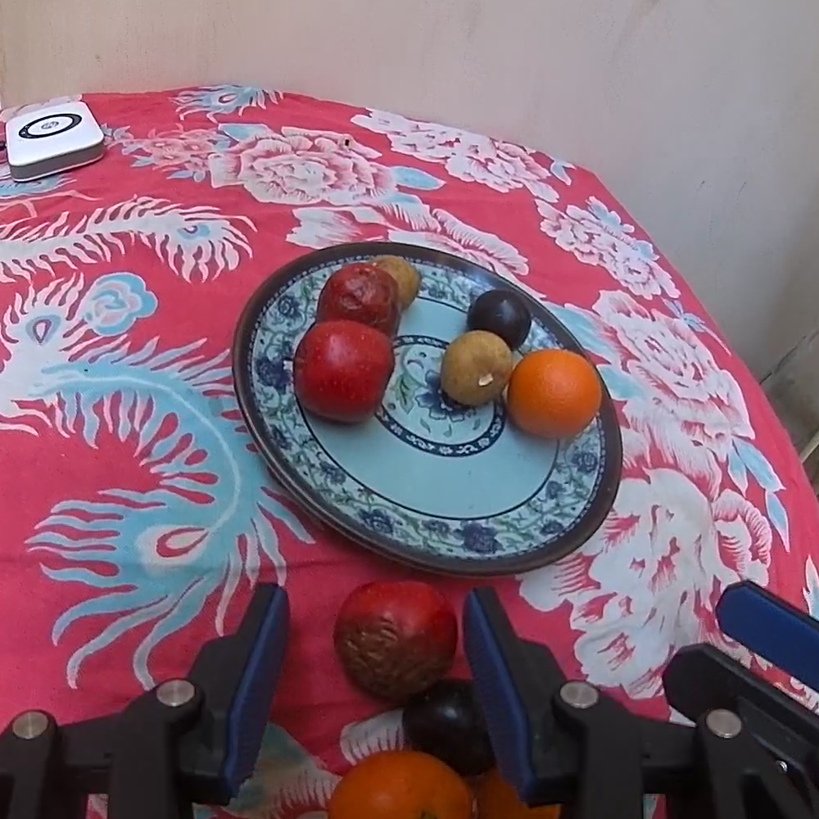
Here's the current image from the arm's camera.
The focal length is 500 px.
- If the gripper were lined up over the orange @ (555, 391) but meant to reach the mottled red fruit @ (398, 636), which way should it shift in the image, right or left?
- left
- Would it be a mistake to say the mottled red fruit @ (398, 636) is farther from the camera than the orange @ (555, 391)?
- yes
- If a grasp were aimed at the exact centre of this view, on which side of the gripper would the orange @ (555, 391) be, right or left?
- right
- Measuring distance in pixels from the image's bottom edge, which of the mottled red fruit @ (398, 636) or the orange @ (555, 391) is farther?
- the orange
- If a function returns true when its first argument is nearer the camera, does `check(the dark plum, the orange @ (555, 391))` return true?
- yes
